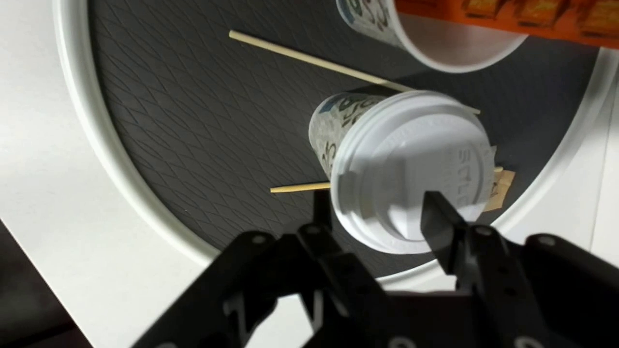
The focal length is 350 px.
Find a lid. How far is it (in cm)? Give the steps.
Position in the image: (413, 151)
Edge pixels: (340, 221), (480, 124)
Apparent span = √((480 − 340)² + (221 − 124)²) = 170 px
Physical span ≈ 8.5 cm
Distance = focal length × physical span / apparent span = 350 × 8.5 / 170 = 17.5 cm
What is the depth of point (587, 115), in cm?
34.8
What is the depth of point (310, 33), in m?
0.256
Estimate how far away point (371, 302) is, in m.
0.083
